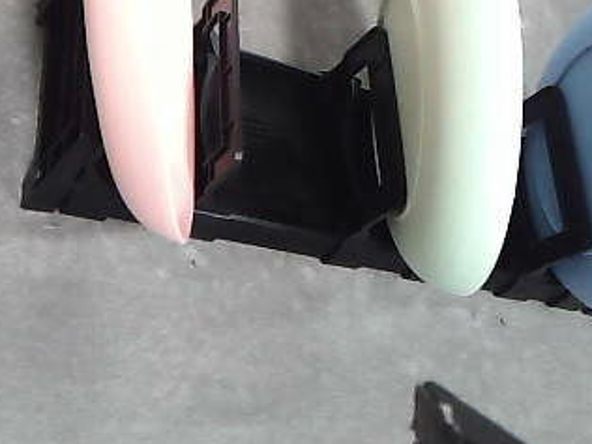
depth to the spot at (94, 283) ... 0.40 m
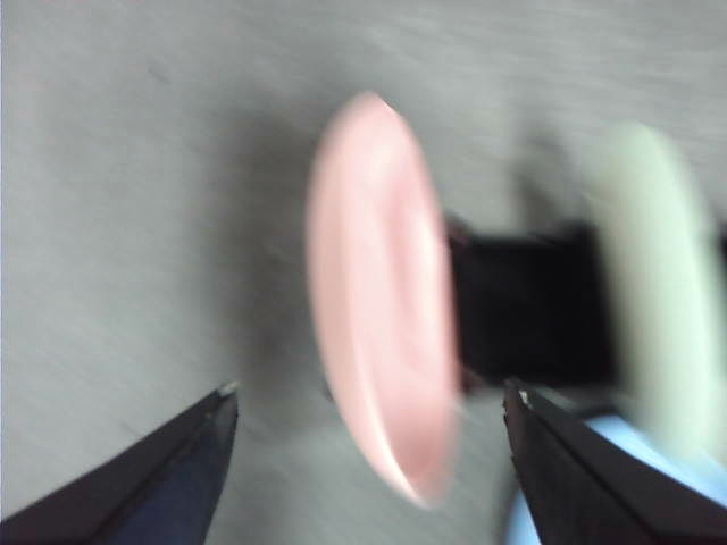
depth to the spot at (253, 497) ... 0.33 m
